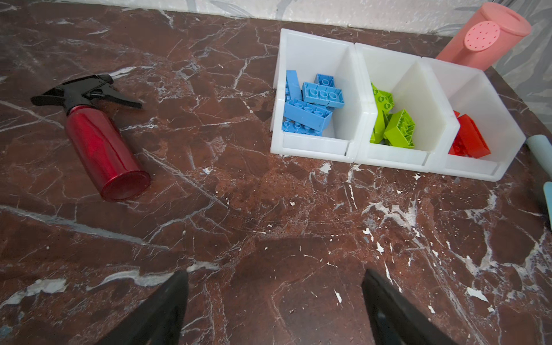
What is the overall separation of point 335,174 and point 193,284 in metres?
0.227

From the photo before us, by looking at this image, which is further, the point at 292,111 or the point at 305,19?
the point at 305,19

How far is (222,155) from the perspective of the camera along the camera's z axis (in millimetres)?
278

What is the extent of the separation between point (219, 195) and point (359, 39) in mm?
485

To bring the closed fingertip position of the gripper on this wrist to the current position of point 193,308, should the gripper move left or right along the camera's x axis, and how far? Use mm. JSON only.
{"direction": "left", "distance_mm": 83}

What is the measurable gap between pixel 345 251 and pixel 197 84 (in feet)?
1.091

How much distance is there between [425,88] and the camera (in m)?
0.300

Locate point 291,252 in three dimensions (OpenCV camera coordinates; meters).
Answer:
(0.021, 0.092, 0.235)

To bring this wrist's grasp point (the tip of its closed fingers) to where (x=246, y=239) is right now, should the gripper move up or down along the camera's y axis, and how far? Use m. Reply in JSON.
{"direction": "down", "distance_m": 0.026}

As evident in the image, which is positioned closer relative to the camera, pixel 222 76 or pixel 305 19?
pixel 222 76

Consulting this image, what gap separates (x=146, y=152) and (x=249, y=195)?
151 millimetres

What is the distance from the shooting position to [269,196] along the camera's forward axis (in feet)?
0.861

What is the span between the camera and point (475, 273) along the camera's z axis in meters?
0.261

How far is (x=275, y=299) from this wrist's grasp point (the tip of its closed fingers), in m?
0.142

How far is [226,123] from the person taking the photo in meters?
0.304

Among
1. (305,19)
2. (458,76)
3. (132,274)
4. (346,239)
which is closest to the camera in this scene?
(132,274)

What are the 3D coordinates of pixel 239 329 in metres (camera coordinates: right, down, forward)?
(-0.036, 0.149, 0.196)

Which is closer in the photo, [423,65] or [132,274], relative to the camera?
[132,274]

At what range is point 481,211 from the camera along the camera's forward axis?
30.6 centimetres

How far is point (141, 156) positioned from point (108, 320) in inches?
6.69

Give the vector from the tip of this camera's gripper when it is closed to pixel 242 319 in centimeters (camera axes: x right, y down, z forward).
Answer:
(-3.3, 9.2, 10.6)

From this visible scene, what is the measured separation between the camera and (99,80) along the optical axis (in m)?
0.278

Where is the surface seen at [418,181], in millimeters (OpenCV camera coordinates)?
(232, 15, 313)

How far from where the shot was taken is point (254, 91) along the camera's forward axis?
0.343m

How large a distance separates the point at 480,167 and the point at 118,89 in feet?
1.859

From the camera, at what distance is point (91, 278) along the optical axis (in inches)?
7.72

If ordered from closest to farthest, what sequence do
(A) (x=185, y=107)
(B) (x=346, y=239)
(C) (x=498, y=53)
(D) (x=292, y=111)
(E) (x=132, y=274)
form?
1. (E) (x=132, y=274)
2. (B) (x=346, y=239)
3. (D) (x=292, y=111)
4. (A) (x=185, y=107)
5. (C) (x=498, y=53)
